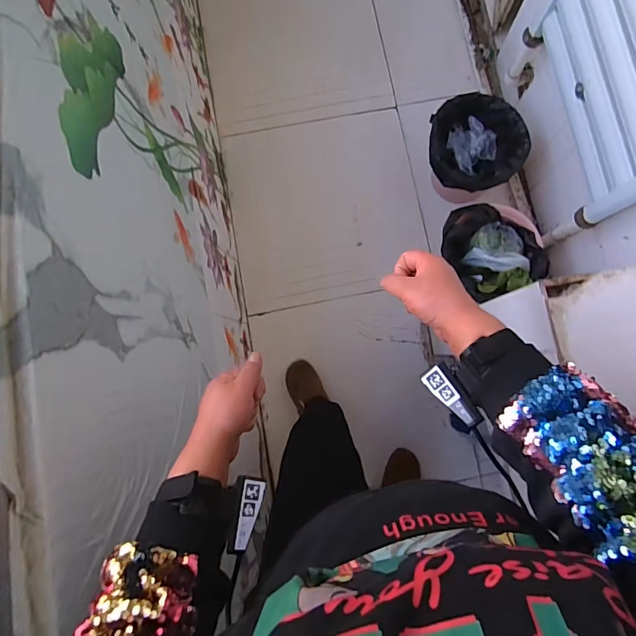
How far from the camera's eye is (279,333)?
4.505ft

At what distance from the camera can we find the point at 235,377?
512 millimetres

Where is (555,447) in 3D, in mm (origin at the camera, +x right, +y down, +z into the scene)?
(185, 99, 320)

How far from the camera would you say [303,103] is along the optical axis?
1.409 metres

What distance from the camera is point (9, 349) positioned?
473mm

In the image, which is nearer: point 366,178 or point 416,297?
point 416,297

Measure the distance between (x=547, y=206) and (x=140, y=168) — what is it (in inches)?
43.51

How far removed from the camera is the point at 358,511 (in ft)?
1.252

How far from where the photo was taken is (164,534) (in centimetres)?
40.1

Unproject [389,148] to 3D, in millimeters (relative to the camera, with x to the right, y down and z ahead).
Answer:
(244, -573, 1388)

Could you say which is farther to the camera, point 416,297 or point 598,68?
point 598,68

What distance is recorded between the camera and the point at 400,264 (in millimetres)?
487

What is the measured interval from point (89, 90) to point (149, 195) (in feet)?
0.622

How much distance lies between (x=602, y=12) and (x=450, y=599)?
104.0cm

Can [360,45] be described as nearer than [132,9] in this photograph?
No

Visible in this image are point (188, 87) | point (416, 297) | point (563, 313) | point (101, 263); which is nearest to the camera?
point (416, 297)

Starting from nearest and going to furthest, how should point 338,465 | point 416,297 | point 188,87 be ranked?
point 416,297
point 338,465
point 188,87

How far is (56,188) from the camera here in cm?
55.3

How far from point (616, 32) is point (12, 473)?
1144 millimetres

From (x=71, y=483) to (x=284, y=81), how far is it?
1.386 metres

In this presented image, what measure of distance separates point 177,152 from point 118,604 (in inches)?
35.35

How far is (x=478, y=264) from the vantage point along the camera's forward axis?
42.66 inches

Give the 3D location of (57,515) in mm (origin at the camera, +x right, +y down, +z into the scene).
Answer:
(-254, 194, 466)
